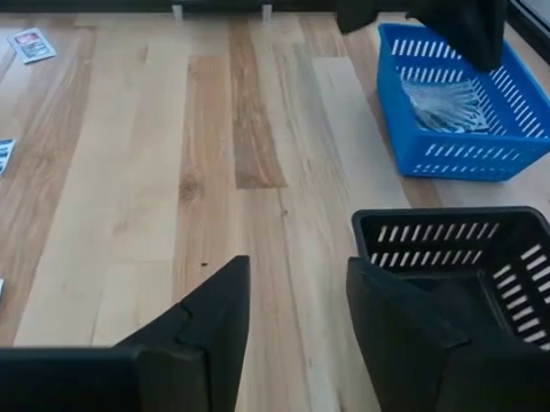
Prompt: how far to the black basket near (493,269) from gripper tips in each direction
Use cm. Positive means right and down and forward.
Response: 13.7, 6.6, 11.2

